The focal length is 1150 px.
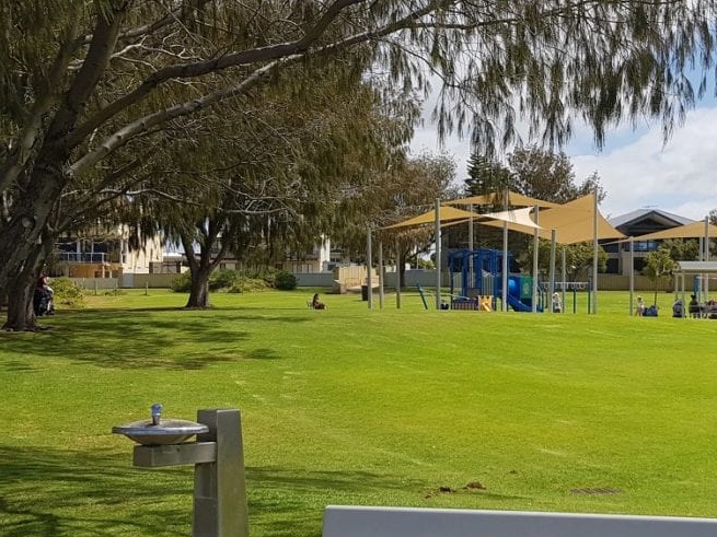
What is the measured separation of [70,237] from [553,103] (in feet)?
98.9

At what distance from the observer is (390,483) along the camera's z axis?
10.7 metres

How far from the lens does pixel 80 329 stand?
87.9ft

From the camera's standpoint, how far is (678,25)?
8675mm

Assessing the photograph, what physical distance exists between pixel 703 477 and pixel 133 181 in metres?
15.2

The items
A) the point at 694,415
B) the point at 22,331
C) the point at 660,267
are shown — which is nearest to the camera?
the point at 694,415

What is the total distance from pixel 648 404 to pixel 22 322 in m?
14.8

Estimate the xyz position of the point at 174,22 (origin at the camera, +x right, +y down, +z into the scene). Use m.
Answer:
(-1.83, -2.46, 11.69)

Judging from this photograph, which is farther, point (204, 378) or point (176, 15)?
point (204, 378)

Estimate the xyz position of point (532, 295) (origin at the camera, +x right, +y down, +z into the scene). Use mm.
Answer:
(5709, 896, 37375)

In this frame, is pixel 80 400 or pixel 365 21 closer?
pixel 365 21

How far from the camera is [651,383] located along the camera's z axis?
19.6 meters

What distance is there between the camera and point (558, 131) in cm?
939

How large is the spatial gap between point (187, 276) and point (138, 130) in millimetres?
53905

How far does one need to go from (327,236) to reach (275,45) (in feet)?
90.2

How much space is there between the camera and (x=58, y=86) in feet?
35.2

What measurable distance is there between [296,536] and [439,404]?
9824 millimetres

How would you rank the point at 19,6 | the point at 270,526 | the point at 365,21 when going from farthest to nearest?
the point at 365,21 → the point at 270,526 → the point at 19,6

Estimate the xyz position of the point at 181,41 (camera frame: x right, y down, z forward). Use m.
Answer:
(-1.90, -2.45, 12.56)

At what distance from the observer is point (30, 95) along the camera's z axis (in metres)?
12.0

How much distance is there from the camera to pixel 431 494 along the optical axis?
981 cm

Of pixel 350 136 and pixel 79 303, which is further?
pixel 79 303

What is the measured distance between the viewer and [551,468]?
12004 millimetres
